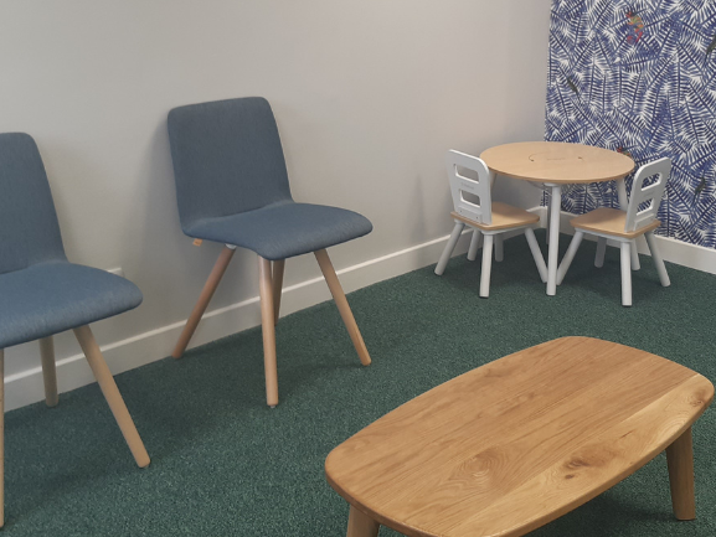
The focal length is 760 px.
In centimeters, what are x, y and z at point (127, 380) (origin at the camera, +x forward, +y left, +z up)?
(250, 74, -36)

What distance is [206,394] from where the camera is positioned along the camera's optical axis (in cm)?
238

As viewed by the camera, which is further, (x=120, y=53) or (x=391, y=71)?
(x=391, y=71)

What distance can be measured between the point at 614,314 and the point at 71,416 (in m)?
1.90

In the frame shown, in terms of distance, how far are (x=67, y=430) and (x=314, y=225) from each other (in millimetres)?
919

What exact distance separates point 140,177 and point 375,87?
101 centimetres

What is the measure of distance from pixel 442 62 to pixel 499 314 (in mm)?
1104

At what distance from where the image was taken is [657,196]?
2.92 m

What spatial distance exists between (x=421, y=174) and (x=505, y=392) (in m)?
1.78

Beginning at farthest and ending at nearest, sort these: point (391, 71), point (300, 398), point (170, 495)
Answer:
1. point (391, 71)
2. point (300, 398)
3. point (170, 495)

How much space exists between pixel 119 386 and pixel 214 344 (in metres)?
0.37

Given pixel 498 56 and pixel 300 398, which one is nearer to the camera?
pixel 300 398

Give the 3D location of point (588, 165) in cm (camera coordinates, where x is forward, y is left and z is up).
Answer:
(302, -93, 42)

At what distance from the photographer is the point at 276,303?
2.67 metres

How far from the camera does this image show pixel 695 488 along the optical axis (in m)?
1.83

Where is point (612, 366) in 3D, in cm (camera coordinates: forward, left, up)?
(169, -58, -22)

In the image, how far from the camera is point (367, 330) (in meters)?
2.76

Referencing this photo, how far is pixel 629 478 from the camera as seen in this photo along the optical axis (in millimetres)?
1874

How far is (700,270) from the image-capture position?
318 cm

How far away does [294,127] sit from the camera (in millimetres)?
2791

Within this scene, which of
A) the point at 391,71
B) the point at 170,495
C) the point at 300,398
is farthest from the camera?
the point at 391,71

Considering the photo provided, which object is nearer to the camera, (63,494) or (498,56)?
(63,494)

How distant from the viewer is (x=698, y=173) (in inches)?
123
